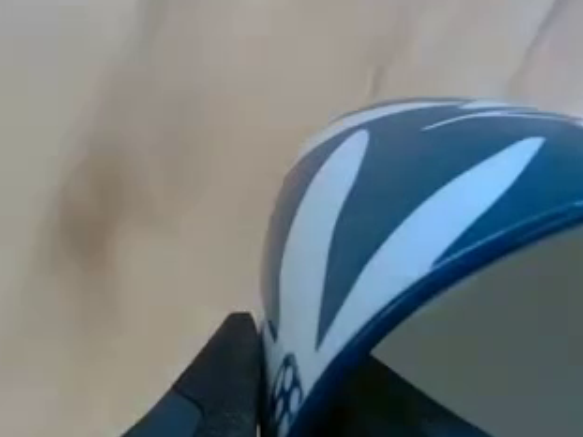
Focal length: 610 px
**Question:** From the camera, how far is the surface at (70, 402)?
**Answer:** About 0.232 m

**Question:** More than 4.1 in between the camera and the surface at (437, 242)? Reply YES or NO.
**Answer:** NO

